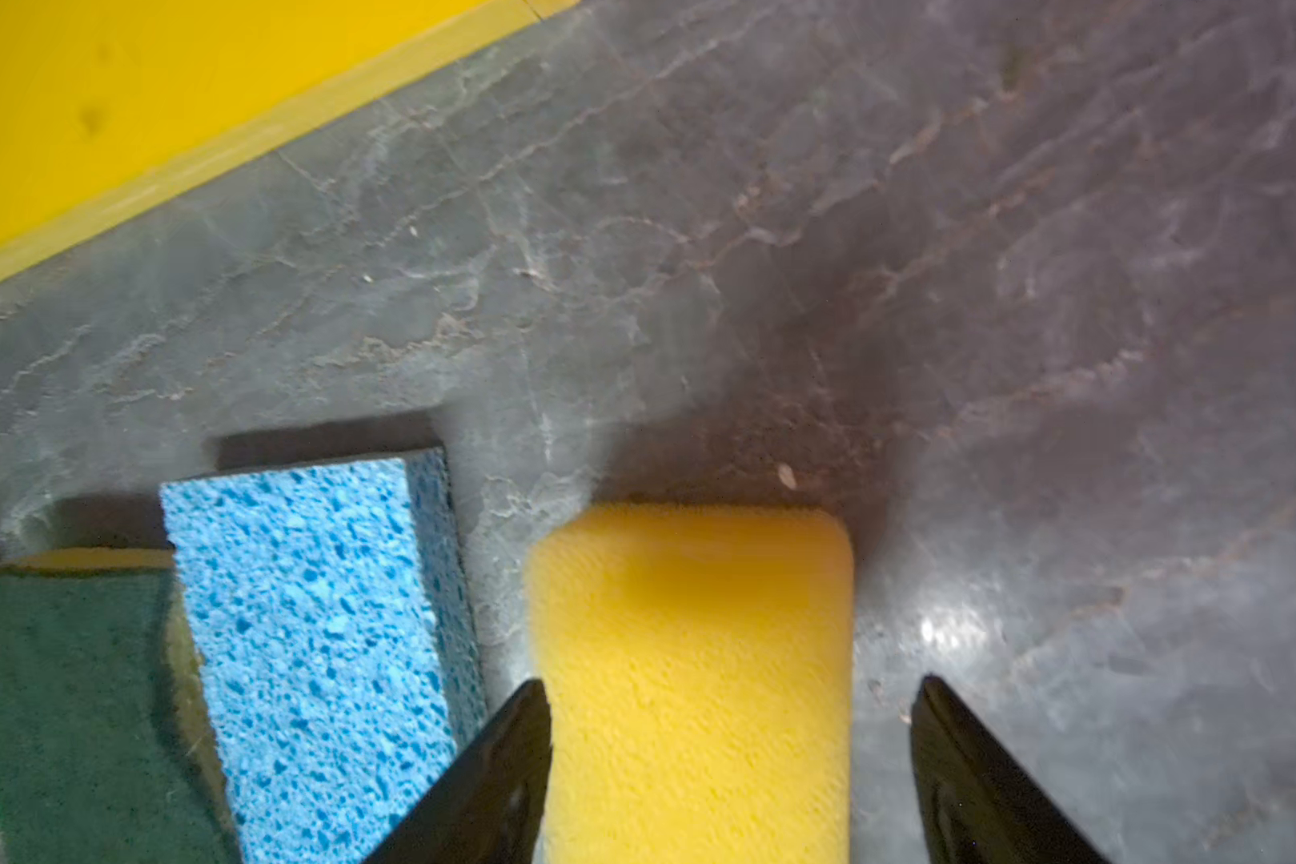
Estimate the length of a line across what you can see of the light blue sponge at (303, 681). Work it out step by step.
Physical span ≈ 7.6 cm
Endpoints: (207, 698), (475, 651)
Span in the image = sqrt((475 - 207)^2 + (698 - 651)^2) = 272 px
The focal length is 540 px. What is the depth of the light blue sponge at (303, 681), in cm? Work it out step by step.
Depth = focal length * physical span / span in the image = 540 * 7.6 / 272 = 15.1 cm
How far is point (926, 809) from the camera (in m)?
0.09
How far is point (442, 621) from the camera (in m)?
0.14
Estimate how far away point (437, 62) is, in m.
0.13
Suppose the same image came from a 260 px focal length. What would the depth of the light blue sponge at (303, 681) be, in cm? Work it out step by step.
Depth = focal length * physical span / span in the image = 260 * 7.6 / 272 = 7.3 cm
